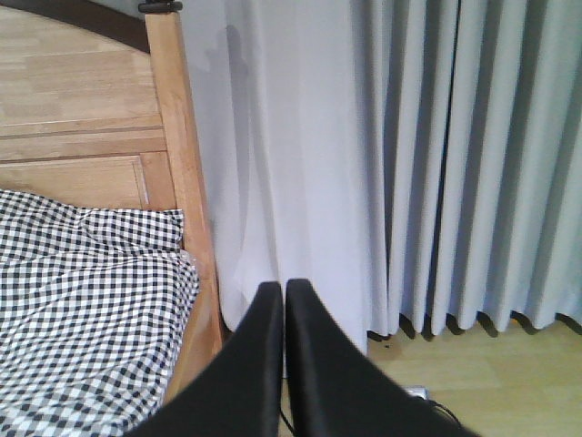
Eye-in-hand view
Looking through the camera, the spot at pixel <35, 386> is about 63.3 cm away.
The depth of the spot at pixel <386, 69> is 112.7 cm.
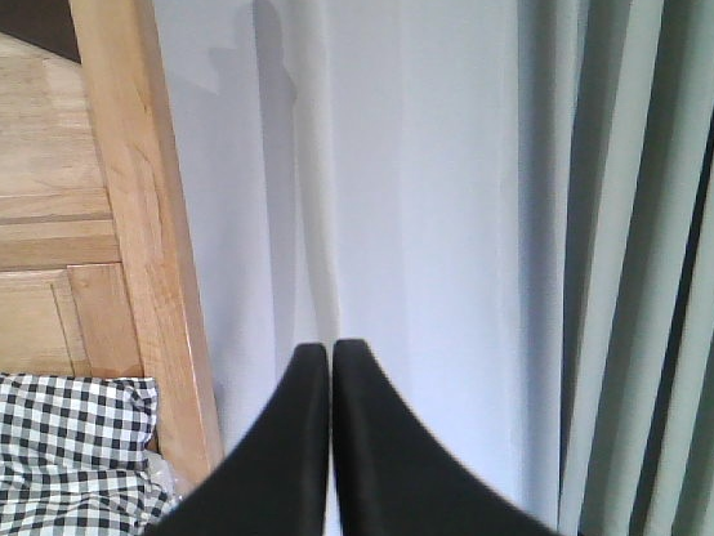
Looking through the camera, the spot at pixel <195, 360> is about 73.5 cm away.
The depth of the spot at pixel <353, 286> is 75.7 cm.
